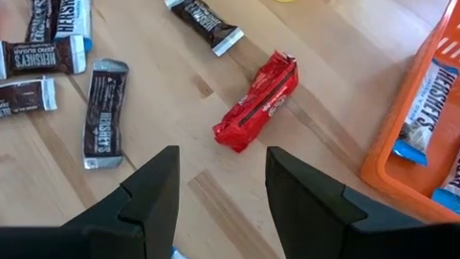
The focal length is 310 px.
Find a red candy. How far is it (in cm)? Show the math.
Pixel: (257, 104)
Endpoints: (223, 144), (294, 58)
Span in the image = sqrt((294 - 223)**2 + (144 - 58)**2) = 112 px
Physical span ~ 8.3 cm
Distance from the camera = focal length * physical span / span in the image = 310 * 8.3 / 112 = 23.0 cm
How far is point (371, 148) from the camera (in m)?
0.230
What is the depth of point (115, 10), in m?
0.282
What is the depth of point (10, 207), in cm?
22.8
